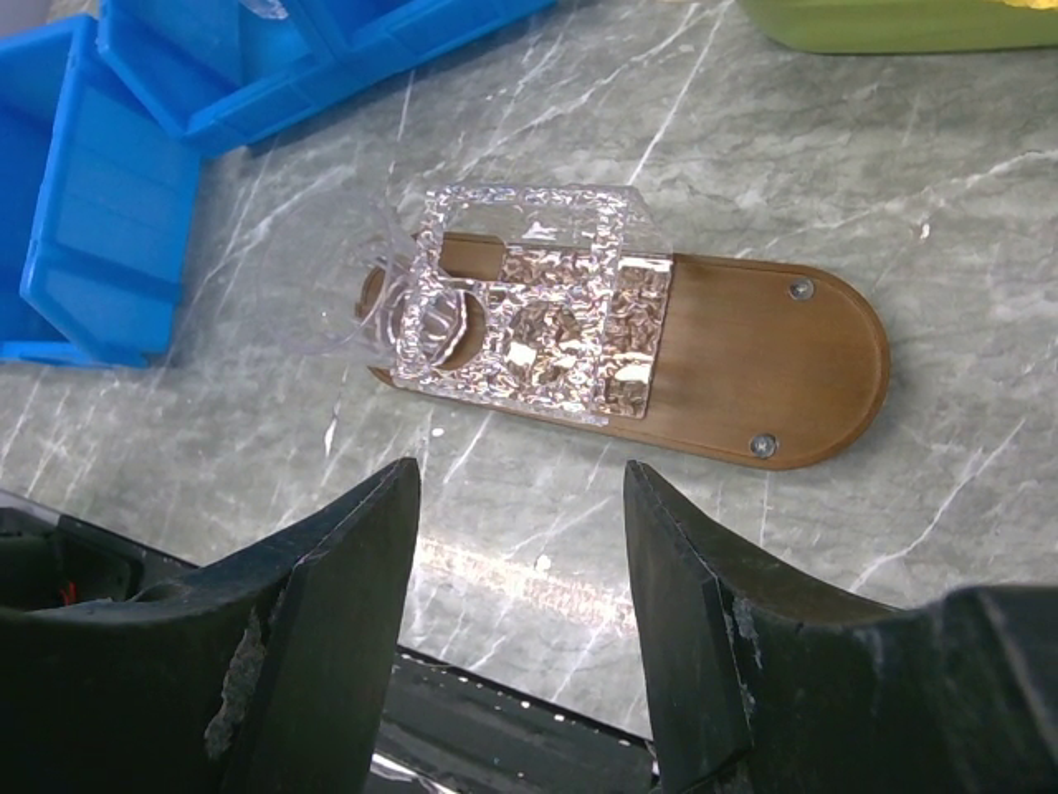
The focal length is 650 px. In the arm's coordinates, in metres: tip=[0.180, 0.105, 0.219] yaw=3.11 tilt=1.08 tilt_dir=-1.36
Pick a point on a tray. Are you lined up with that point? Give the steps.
Tray: pixel (777, 363)
Spot straight below the gripper: (706, 485)
Error right in the image: about 0.041 m
Error up in the image: about 0.056 m
Image right, in the arm's axes = (cos(yaw), sin(yaw)) = (cos(3.11), sin(3.11)) = (-1.000, 0.032)
Image up, in the arm's axes = (-sin(yaw), cos(yaw)) = (-0.032, -1.000)
Move = error right * image right + error up * image up = 0.041 * (-1.000, 0.032) + 0.056 * (-0.032, -1.000) = (-0.043, -0.055) m
Goal = tip + move = (0.180, 0.105) + (-0.043, -0.055) = (0.137, 0.050) m
Distance to move = sqrt((-0.043)^2 + (-0.055)^2) = 0.070 m
Lined up (within 0.02 m)? 0.070 >= 0.02, so no
